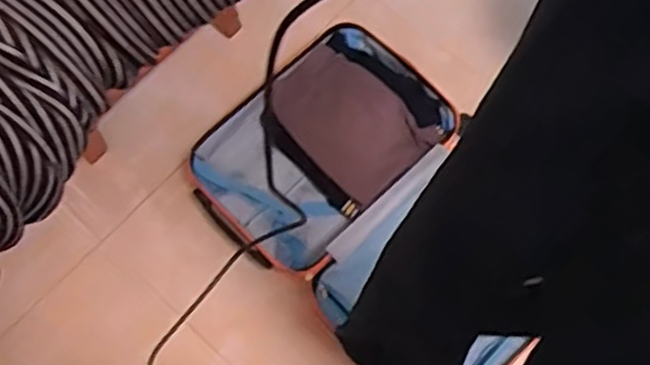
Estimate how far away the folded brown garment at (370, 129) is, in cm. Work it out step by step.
Endpoints: (300, 53), (405, 173)
Physical size ~ 34.1 cm
Size in pixels = sqrt((405 - 300)**2 + (173 - 53)**2) = 159 px
Focal length ~ 720 px
Depth = focal length * physical size / size in pixels = 720 * 34.1 / 159 = 154.4 cm
